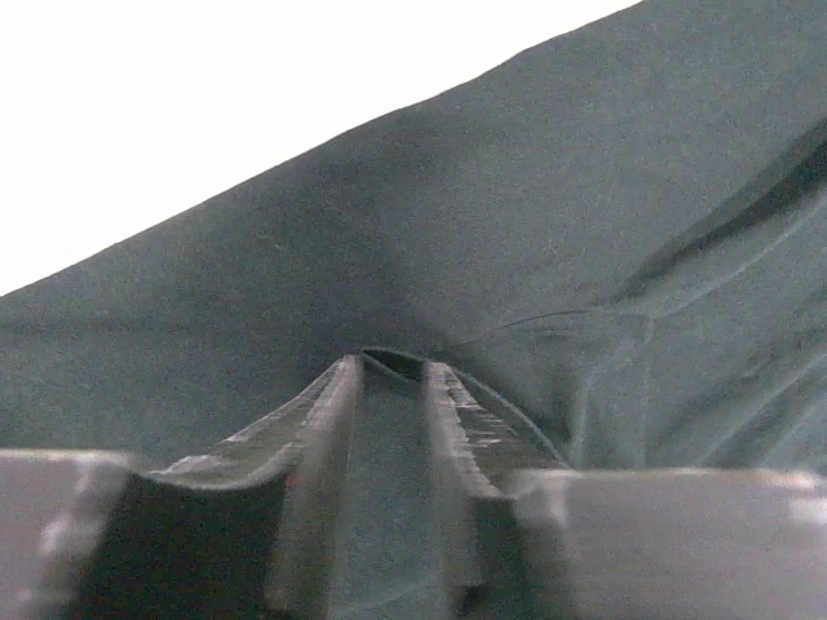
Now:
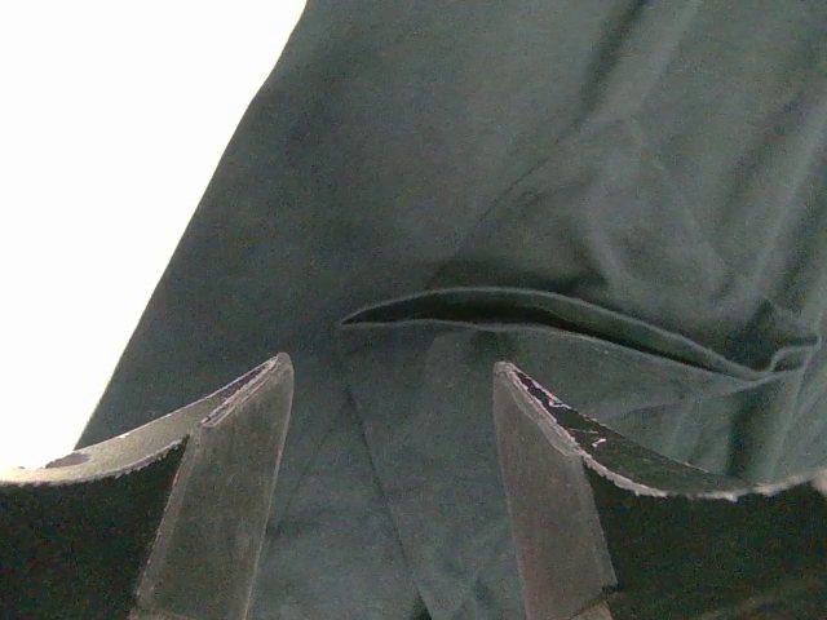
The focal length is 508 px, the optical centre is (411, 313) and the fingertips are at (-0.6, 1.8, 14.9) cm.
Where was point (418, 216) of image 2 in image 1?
[458, 293]
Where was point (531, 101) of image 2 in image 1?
[594, 260]
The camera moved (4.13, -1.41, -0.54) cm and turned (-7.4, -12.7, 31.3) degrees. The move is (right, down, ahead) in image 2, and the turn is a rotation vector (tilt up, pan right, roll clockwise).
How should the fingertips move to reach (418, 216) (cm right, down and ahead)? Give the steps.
Same point in image 1: (458, 293)
Lens distortion: small
Without the rotation = (458, 293) rotated by (7.4, 12.7, -31.3) degrees = (535, 173)
Parallax in x = 535 − 418 = 117 px
Pixels from centre = 535 − 411 = 124 px
Depth = (focal length × move right − pixels from centre × move ahead) / parallax = (508 × 4.13 − 124 × (-0.54)) / 117 = (2098.04 − (-66.96)) / 117 = 2165 / 117 = 18.5 cm
Right of the camera = (x − centre x) × depth / focal length = (418 − 411) × 18.5 / 508 = 0.3 cm
Down from the camera = (y − centre y) × depth / focal length = (216 − 313) × 18.5 / 508 = -3.5 cm
Offset = (right, down, depth) − fingertips = (0.3, -3.5, 18.5) − (-0.6, 1.8, 14.9) = (0.9, -5.3, 3.6) cm
If I closed now, would that point be between the fingertips? no
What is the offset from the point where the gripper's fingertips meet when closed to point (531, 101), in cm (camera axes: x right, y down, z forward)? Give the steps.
Same point in image 1: (594, 260)
Lens distortion: small
Without the rotation = (594, 260) rotated by (7.4, 12.7, -31.3) degrees = (654, 52)
Parallax in x = 654 − 531 = 123 px
Pixels from centre = 654 − 411 = 243 px
Depth = (focal length × move right − pixels from centre × move ahead) / parallax = (508 × 4.13 − 243 × (-0.54)) / 123 = (2098.04 − (-131.22)) / 123 = 2229.26 / 123 = 18.1 cm
Right of the camera = (x − centre x) × depth / focal length = (531 − 411) × 18.1 / 508 = 4.3 cm
Down from the camera = (y − centre y) × depth / focal length = (101 − 313) × 18.1 / 508 = -7.6 cm
Offset = (right, down, depth) − fingertips = (4.3, -7.6, 18.1) − (-0.6, 1.8, 14.9) = (4.9, -9.4, 3.2) cm
If I closed now, would that point be between the fingertips? no
